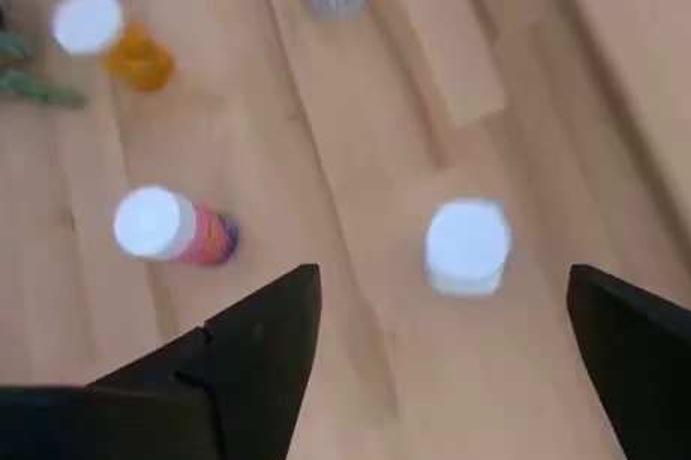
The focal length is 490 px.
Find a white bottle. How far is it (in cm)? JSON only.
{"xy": [465, 244], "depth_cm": 23.2}
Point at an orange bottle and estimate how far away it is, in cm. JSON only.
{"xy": [120, 42], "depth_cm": 31.6}
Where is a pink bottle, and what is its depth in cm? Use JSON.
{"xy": [176, 227], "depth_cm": 25.9}
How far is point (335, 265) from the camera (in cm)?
32.3
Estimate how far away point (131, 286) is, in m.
0.336
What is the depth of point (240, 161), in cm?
34.8
